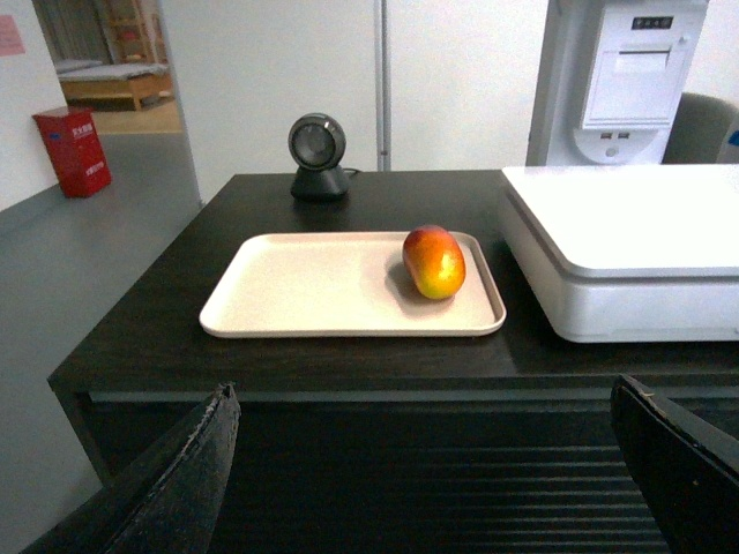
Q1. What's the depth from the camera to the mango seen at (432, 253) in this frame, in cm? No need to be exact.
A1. 47 cm from the camera.

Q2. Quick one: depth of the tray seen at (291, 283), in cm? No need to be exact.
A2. The tray seen at (291, 283) sits about 53 cm away.

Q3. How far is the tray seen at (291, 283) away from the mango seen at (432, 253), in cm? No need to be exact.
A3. Approximately 17 cm.

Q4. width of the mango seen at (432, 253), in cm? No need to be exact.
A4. 6 cm, roughly.

